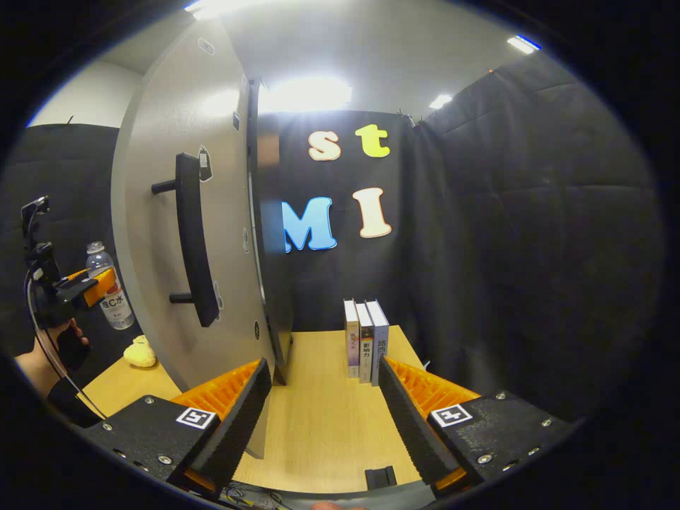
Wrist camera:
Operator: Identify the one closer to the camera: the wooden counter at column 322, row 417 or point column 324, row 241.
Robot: The wooden counter at column 322, row 417
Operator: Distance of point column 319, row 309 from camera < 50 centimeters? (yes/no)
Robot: No
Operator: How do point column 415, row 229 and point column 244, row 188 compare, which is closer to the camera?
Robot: Point column 244, row 188
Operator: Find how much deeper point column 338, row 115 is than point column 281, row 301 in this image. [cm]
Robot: Approximately 67 centimeters
